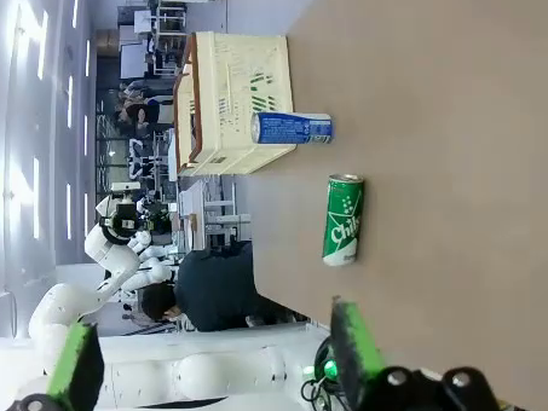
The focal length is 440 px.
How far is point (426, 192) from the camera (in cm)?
48.0
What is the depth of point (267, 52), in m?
0.875
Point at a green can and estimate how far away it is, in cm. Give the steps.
Pixel: (345, 220)
Opposite edges: (340, 265), (346, 175)
Apparent span = sqrt((346 - 340)**2 + (265 - 175)**2) = 90 px
Physical span ~ 13.6 cm
Depth = focal length * physical span / apparent span = 440 * 13.6 / 90 = 66.5 cm
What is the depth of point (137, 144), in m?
5.136
